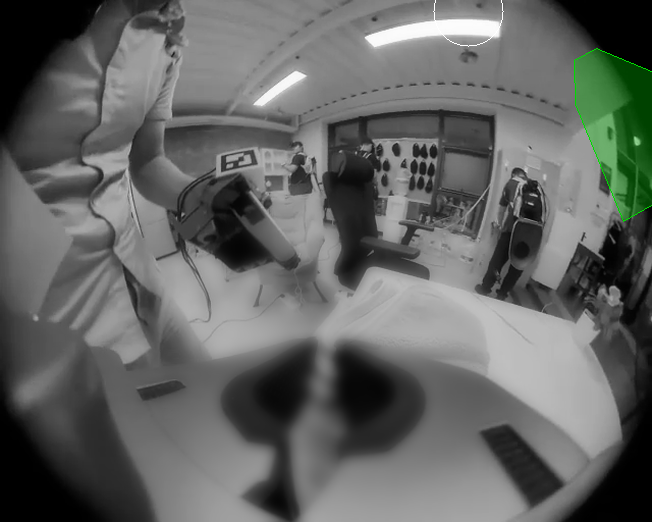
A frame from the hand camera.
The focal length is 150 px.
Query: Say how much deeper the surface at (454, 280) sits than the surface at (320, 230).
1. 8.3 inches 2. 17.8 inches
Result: 2
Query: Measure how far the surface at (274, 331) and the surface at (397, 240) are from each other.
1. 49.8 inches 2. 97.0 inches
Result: 2
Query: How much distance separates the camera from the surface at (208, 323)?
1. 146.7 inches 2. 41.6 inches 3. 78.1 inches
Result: 2
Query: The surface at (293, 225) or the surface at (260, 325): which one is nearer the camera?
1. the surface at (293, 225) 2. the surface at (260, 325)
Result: 2
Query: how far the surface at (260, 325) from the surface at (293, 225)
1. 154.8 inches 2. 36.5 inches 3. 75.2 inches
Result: 2
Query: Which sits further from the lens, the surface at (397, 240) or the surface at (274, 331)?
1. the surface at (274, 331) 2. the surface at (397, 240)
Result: 2
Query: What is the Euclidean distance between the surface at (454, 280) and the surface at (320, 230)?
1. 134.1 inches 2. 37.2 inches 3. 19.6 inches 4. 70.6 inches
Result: 4
